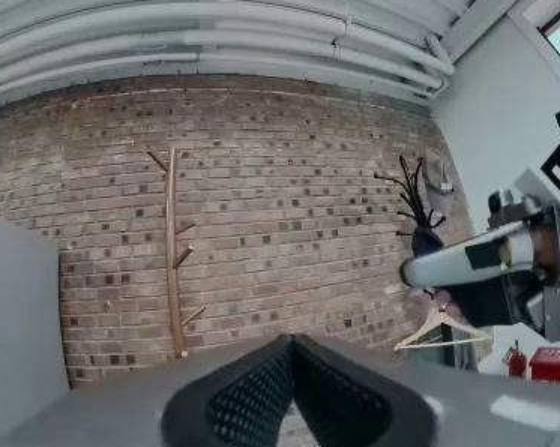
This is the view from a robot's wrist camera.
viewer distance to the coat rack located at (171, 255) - 0.639 m
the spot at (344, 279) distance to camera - 1.099 m
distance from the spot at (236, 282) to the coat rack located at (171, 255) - 0.401 m
